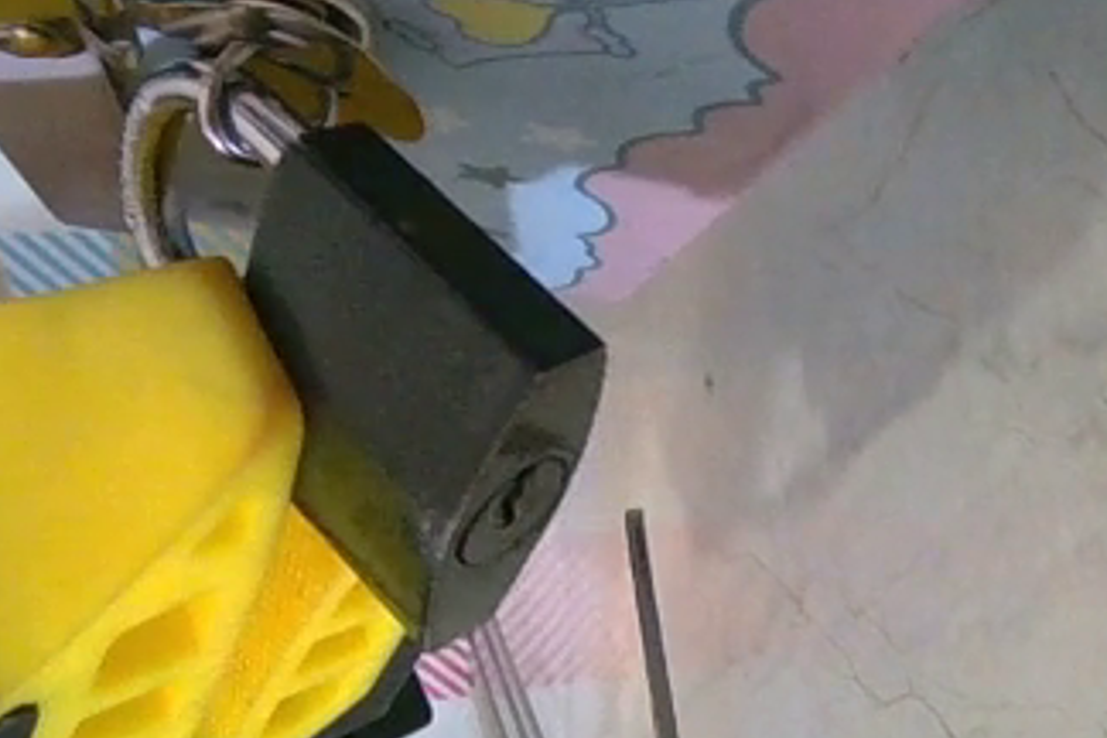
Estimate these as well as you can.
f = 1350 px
Input: Any idea how wide the dark padlock @ (445, 377) is? [cm] Tell me briefly.
Output: The span of the dark padlock @ (445, 377) from edge to edge is 3.1 cm.
Input: How far into the scene is the dark padlock @ (445, 377), counting from the camera? [cm] Tell me briefly.
Output: Along the camera's viewing axis, the dark padlock @ (445, 377) is 9.3 cm out.
